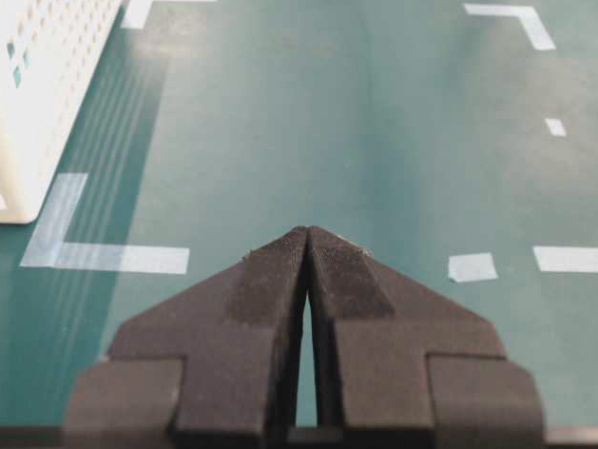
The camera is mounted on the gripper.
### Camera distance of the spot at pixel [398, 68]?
47.2 cm

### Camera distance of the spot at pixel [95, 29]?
43.6 cm

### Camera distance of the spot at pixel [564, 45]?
51.2 cm

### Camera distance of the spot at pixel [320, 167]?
38.9 cm

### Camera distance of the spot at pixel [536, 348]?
30.7 cm

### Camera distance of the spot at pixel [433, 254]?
34.5 cm

